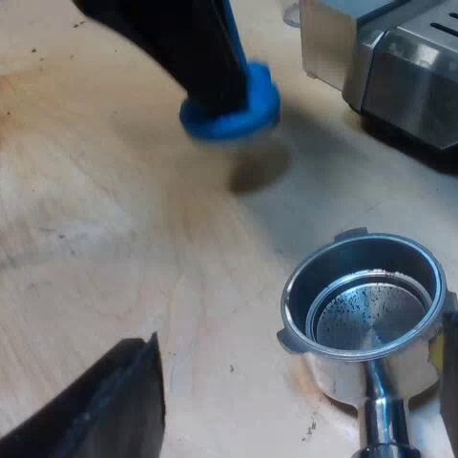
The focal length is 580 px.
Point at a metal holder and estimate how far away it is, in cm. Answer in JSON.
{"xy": [366, 300], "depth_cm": 22.6}
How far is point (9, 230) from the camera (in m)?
0.304
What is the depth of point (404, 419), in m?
0.195
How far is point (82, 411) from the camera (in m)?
0.081
